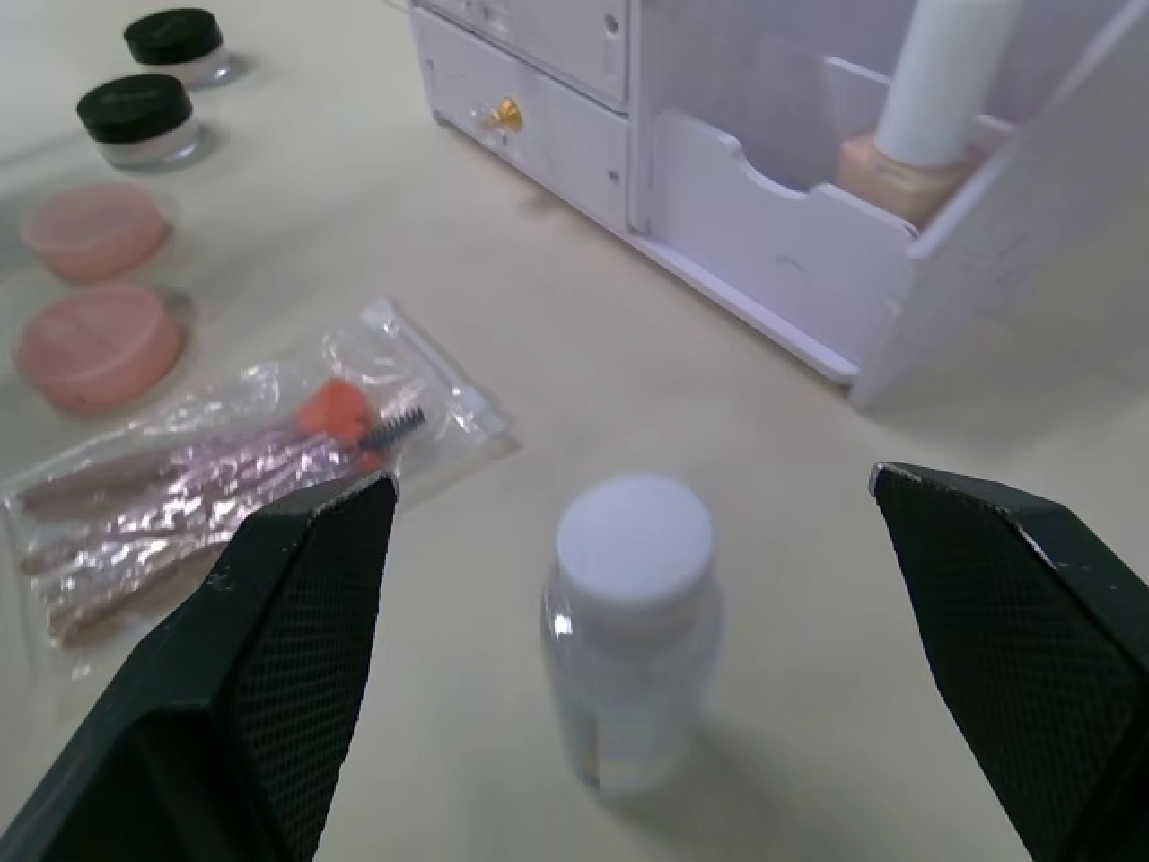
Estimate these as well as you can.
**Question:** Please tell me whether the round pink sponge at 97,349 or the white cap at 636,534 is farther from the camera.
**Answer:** round pink sponge

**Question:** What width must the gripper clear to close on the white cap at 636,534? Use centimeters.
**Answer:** 2.1

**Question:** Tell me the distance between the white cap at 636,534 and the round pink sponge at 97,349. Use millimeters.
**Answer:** 259

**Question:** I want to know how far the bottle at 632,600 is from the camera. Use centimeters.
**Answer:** 9.5

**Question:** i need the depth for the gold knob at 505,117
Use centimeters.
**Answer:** 32.1

